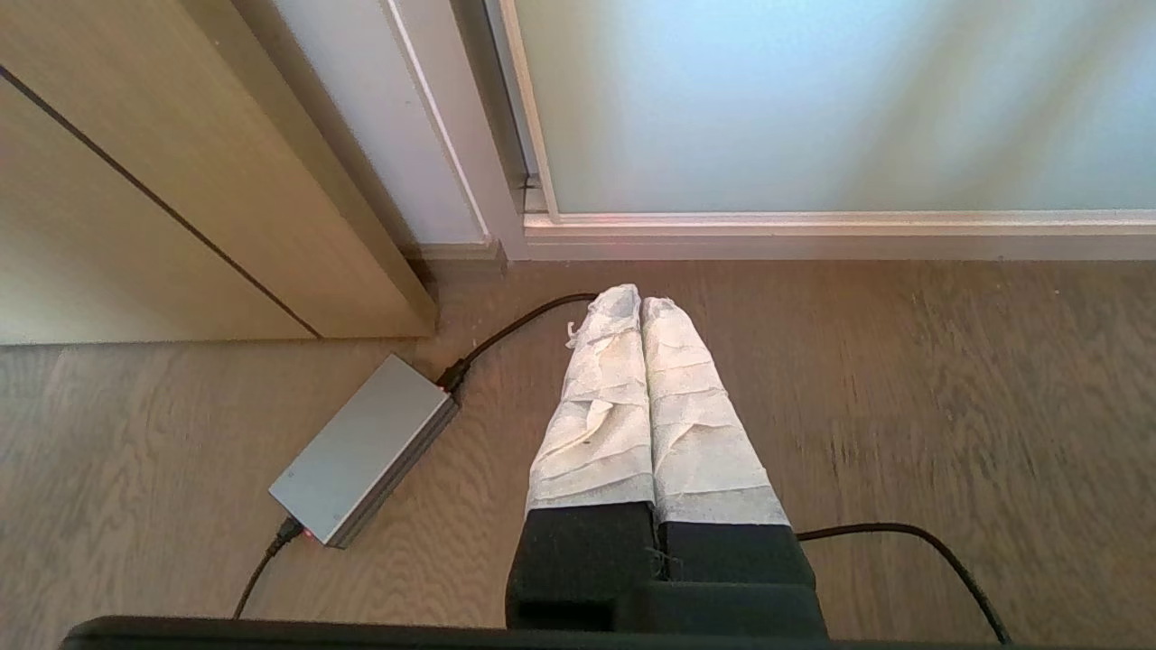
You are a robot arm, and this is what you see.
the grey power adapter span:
21 cm
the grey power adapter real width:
11 cm
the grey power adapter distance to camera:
66 cm
